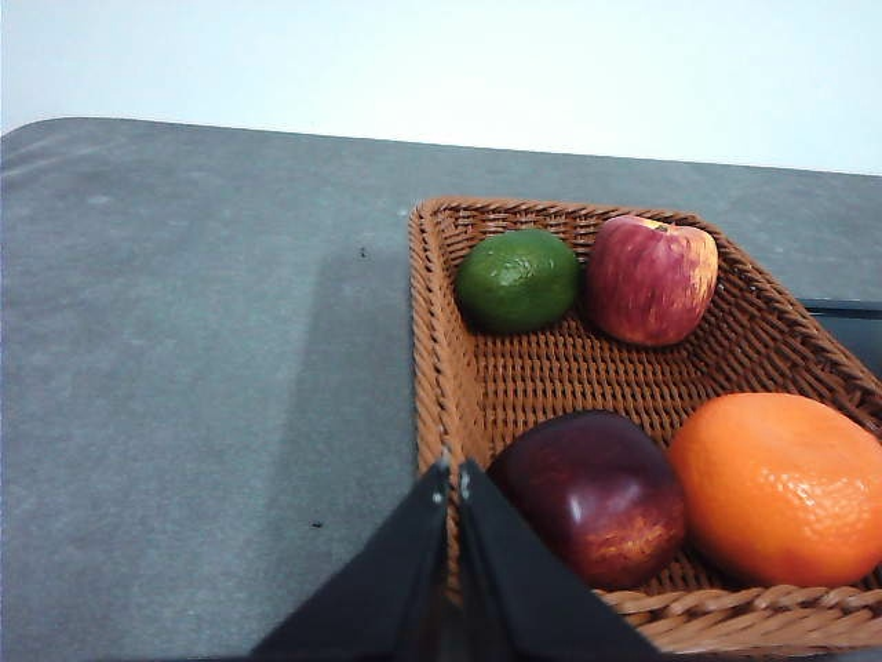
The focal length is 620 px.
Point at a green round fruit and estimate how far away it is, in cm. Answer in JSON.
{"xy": [518, 276], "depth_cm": 33.5}
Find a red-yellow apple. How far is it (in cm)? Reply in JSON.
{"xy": [651, 275], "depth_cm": 33.1}
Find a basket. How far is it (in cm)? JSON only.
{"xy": [483, 386], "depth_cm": 32.5}
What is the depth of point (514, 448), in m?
0.22
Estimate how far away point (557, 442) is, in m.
0.21
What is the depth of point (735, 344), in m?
0.34
